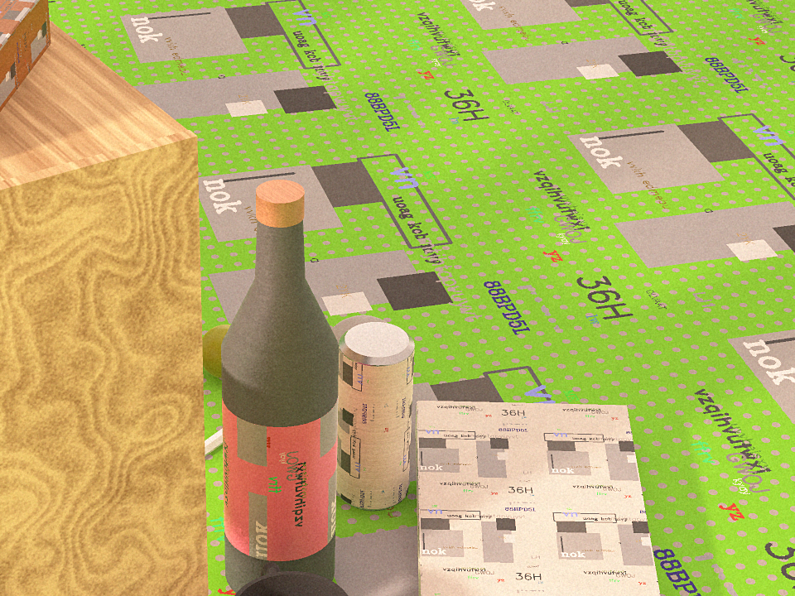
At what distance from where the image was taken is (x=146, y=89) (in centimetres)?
202.1

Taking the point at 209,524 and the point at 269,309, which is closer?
the point at 269,309

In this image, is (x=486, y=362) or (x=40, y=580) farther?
(x=486, y=362)

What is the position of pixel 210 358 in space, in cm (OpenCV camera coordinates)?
(-14.6, 4.7, 156.7)

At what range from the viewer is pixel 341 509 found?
145.4 centimetres

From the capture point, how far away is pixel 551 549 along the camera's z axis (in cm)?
138.0

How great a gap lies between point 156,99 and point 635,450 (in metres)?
0.710

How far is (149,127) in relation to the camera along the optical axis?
109.6cm

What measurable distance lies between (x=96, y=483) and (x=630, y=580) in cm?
39.2

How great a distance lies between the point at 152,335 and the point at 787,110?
106.0cm

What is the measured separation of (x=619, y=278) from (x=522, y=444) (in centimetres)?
30.4

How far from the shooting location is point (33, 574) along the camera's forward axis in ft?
3.827

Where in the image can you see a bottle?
(279, 407)

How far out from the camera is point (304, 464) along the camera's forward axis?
4.274ft

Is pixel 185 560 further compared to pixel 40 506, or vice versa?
pixel 185 560

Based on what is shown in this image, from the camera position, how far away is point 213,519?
144.0 cm

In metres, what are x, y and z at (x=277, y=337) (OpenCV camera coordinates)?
(-0.075, 0.025, 1.258)

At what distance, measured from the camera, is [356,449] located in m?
1.423
